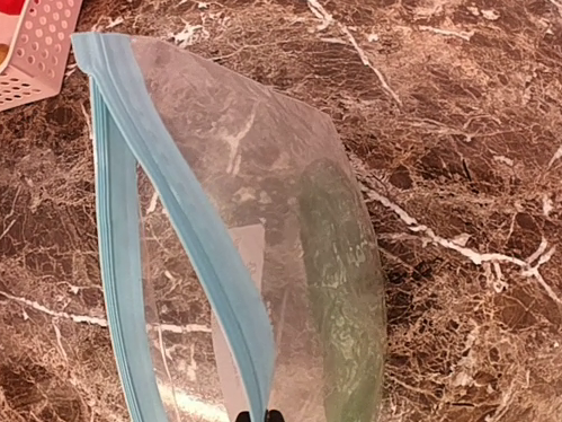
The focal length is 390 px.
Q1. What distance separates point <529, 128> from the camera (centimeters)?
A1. about 24.8 cm

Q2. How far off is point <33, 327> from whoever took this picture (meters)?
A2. about 0.294 m

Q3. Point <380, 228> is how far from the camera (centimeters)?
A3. about 25.7 cm

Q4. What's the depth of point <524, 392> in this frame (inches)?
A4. about 8.6 in

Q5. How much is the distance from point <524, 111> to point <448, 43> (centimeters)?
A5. about 7.9 cm

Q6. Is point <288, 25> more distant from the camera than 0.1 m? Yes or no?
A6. yes

